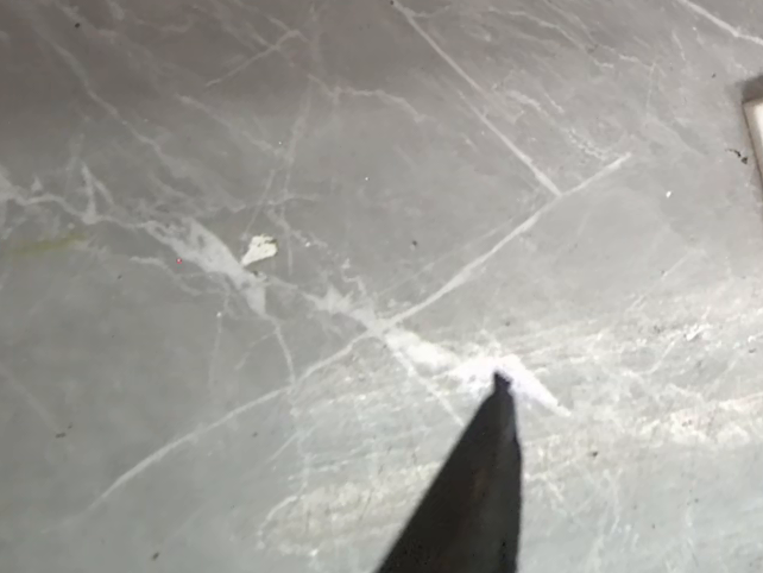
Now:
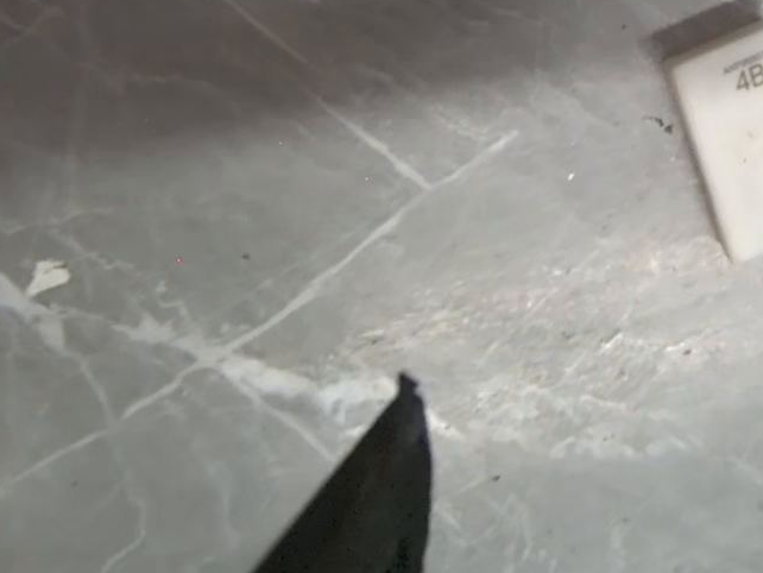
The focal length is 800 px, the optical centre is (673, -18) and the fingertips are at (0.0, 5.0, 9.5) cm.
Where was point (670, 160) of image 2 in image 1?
[745, 185]
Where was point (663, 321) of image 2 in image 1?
[734, 322]
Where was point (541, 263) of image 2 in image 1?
[641, 265]
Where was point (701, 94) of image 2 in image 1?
out of view
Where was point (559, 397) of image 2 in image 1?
[648, 383]
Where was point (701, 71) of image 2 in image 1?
out of view
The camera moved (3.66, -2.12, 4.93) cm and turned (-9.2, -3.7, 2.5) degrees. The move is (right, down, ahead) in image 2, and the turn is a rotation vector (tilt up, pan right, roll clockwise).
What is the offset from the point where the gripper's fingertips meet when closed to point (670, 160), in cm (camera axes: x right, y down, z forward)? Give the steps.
Match in image 1: (745, 185)
Lens distortion: small
With the camera's turn undone = (745, 185) rotated by (9.2, 3.7, -2.5) degrees = (801, 49)
Shift in x = 801 - 670 = 131 px
Pixels from centre = 801 - 673 = 128 px
Depth = (focal length × move right - pixels from centre × move ahead) / shift = (800 × 3.66 - 128 × 4.93) / 131 = (2928 - 631.04) / 131 = 2296.96 / 131 = 17.5 cm
Right of the camera ≈ -0.1 cm
Down from the camera ≈ 3.7 cm
Offset = (right, down, depth) - fingertips = (-0.1, 3.7, 17.5) - (0.0, 5.0, 9.5) = (-0.1, -1.3, 8.0) cm
Between the fingers? no
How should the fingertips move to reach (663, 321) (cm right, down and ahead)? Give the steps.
Match in image 1: (734, 322)
Lens distortion: small
With the camera's turn undone = (734, 322) rotated by (9.2, 3.7, -2.5) degrees = (793, 177)
Shift in y = 177 - 321 = -144 px
Pixels from centre = 177 - (-18) = 195 px
Depth = (focal length × move down - pixels from centre × move ahead) / shift = (800 × (-2.12) - 195 × 4.93) / (-144) = (-1696 - 961.35) / (-144) = -2657.35 / (-144) = 18.5 cm
Right of the camera ≈ -0.2 cm
Down from the camera ≈ 7.3 cm
Offset = (right, down, depth) - fingertips = (-0.2, 7.3, 18.5) - (0.0, 5.0, 9.5) = (-0.2, 2.3, 9.0) cm
Between the fingers? no
